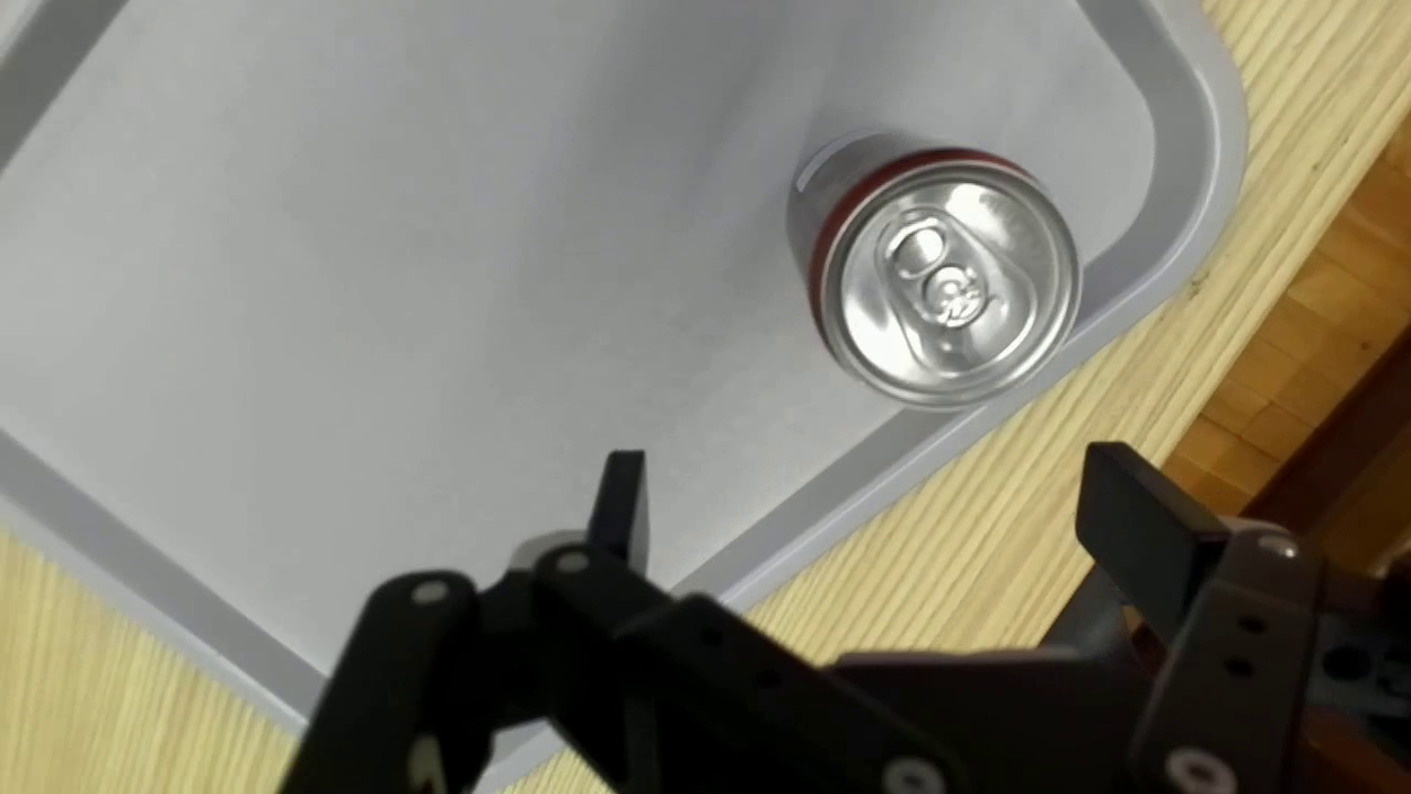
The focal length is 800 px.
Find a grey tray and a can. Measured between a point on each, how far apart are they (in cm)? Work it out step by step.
Grey tray: pixel (399, 274), depth ≈ 27.6 cm
Can: pixel (928, 229), depth ≈ 16.8 cm
Difference in the image plane ≈ 15.3 cm
Depth difference = 27.6 - 16.8 = 10.8 cm
Straight-line distance = sqrt(difference in the image plane^2 + depth difference^2) = sqrt(15.3^2 + 10.8^2) = 18.7 cm
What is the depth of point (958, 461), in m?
0.297
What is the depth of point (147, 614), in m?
0.313
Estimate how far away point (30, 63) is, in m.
0.246
